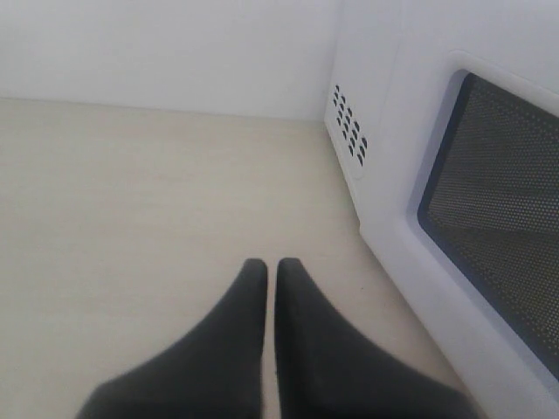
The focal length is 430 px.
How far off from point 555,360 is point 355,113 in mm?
317

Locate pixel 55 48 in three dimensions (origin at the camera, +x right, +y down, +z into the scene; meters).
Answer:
(-0.301, -0.192, 0.588)

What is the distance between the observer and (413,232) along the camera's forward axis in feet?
1.16

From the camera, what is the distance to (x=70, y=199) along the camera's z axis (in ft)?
1.46

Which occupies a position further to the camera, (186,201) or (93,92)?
(93,92)

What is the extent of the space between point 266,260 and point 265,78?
12.77 inches

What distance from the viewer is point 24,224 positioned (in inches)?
15.93

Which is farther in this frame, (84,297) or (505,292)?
(84,297)

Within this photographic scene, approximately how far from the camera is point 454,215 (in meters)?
0.30

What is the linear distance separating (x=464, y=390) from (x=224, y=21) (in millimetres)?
499

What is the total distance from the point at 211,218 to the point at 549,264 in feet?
0.98

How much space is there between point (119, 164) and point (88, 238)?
0.447 ft

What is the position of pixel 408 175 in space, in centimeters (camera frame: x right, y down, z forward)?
(10.8, -1.2, 35.8)

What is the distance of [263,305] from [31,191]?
0.44 m

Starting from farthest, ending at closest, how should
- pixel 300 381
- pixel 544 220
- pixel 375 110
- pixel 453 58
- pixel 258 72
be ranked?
pixel 258 72
pixel 375 110
pixel 453 58
pixel 544 220
pixel 300 381

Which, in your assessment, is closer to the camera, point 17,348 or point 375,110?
point 17,348

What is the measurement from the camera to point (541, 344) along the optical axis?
0.780 feet

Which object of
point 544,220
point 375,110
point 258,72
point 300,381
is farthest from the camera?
point 258,72

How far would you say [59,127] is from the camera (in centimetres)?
57.3

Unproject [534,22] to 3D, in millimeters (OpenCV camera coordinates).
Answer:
(132, -86, 223)

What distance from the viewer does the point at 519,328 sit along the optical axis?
0.25 meters

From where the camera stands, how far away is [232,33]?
58.7 centimetres

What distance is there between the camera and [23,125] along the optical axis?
1.863 feet
